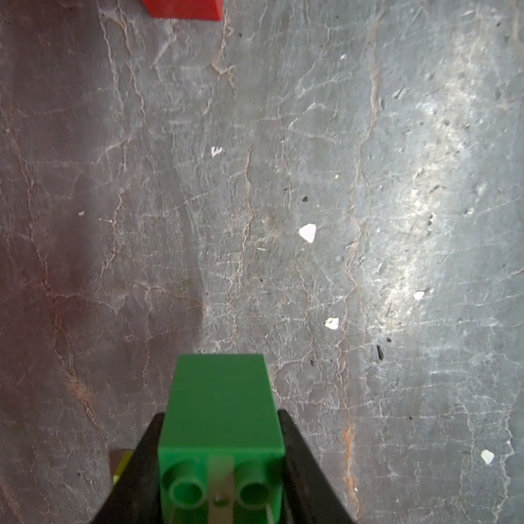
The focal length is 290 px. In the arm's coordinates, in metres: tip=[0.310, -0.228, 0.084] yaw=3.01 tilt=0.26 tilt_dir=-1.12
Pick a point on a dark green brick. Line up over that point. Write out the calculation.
Dark green brick: at (219, 398)
Going straight down, the gripper lands at: (220, 426)
Error right in the image: about 0.001 m
Error up in the image: about 0.014 m
Image right, in the arm's axes = (cos(yaw), sin(yaw)) = (cos(3.01), sin(3.01)) = (-0.991, 0.131)
Image up, in the arm's axes = (-sin(yaw), cos(yaw)) = (-0.131, -0.991)
Move = error right * image right + error up * image up = 0.001 * (-0.991, 0.131) + 0.014 * (-0.131, -0.991) = (-0.003, -0.014) m
New position = tip + move = (0.310, -0.228) + (-0.003, -0.014) = (0.307, -0.242) m
Distance to move = sqrt((-0.003)^2 + (-0.014)^2) = 0.014 m
Lined up to begin with (within 0.02 m)? 0.014 < 0.02, so yes
